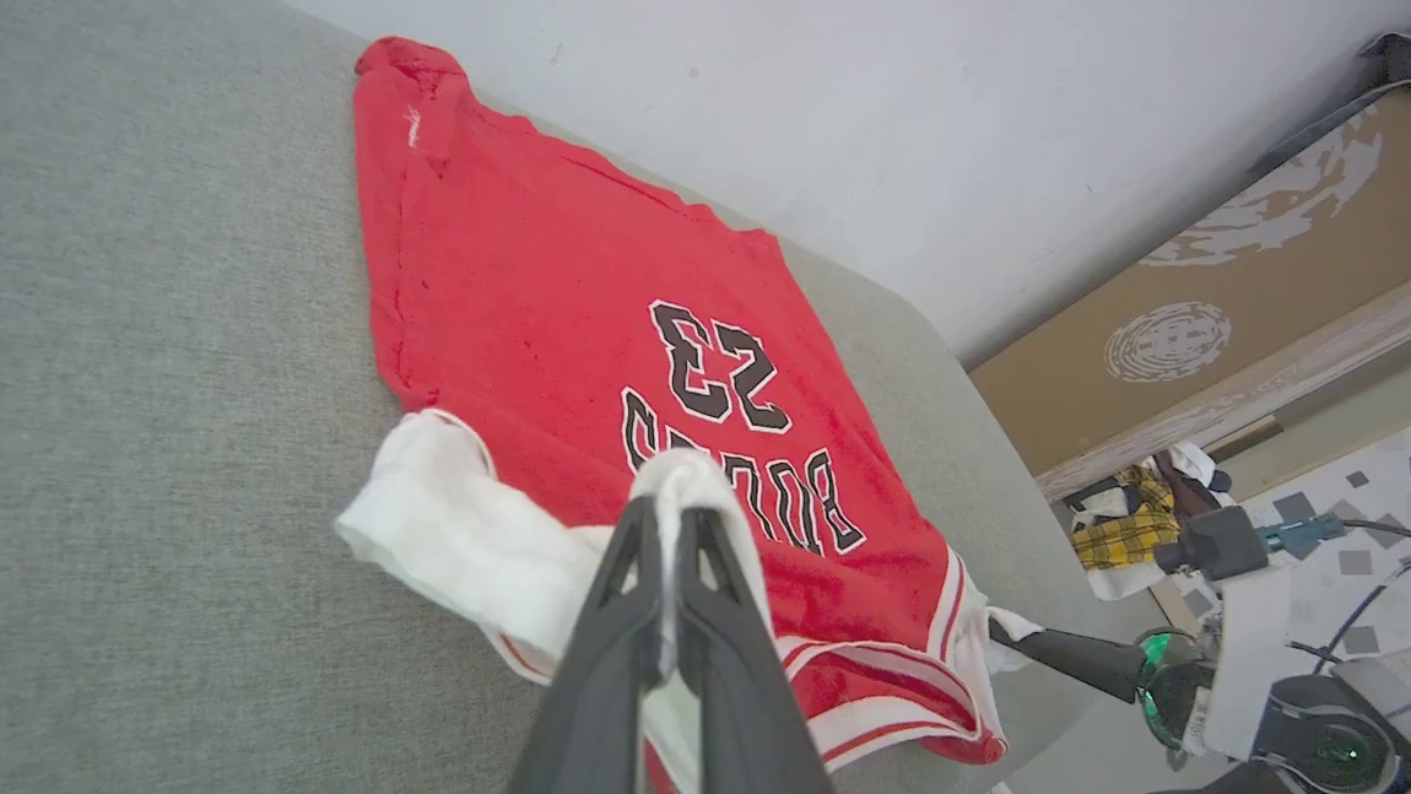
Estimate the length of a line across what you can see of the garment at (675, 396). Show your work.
Real size: about 43.8 cm
Edges: (356, 126), (983, 656)
Size in the image = sqrt((983 - 356)^2 + (656 - 126)^2) = 821 px
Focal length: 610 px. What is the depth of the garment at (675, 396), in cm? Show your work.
Depth = focal length * real size / size in the image = 610 * 43.8 / 821 = 32.5 cm
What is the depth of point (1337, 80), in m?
0.833
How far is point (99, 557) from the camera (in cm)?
14.7
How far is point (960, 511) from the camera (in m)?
0.466
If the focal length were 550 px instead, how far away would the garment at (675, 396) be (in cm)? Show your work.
Depth = focal length * real size / size in the image = 550 * 43.8 / 821 = 29.3 cm
